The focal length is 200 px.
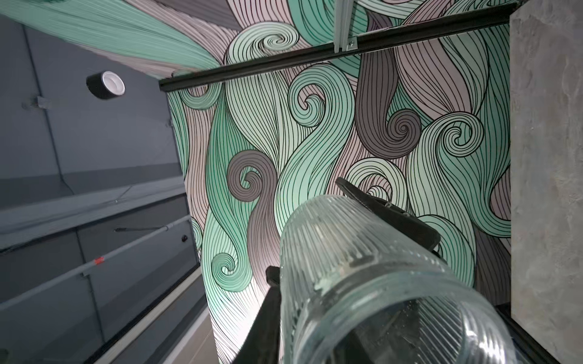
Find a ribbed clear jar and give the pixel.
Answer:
(362, 268)

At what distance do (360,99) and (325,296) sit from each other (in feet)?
2.001

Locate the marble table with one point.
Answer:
[545, 157]

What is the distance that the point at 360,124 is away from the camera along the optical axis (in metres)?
0.607

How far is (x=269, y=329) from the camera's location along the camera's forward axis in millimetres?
71

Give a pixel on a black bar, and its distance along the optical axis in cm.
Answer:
(315, 53), 58.1 cm

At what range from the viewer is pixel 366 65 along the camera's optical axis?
22.85 inches

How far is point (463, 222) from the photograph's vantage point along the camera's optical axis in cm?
59.2

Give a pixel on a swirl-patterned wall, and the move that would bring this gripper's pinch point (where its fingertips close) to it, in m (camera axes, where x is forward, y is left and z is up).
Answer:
[315,135], offset (0.539, -0.058, 0.178)

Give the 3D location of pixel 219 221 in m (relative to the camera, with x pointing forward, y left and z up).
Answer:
(0.737, 0.277, -0.141)

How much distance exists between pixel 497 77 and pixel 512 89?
2.58 inches

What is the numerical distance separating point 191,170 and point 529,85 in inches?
36.78

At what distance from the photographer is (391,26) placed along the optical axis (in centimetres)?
51.8

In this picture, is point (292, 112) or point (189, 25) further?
point (292, 112)

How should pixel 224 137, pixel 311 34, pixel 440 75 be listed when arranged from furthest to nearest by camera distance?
pixel 224 137 > pixel 440 75 > pixel 311 34

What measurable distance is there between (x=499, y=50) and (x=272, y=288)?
76.1cm

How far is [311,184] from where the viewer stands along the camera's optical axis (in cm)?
65.8

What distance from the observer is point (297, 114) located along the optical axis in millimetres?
636

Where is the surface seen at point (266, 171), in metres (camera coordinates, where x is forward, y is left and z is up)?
(0.678, 0.099, 0.027)

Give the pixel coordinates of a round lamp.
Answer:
[105, 84]

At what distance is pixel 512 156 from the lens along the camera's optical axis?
0.508 metres

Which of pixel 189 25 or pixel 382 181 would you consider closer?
pixel 189 25
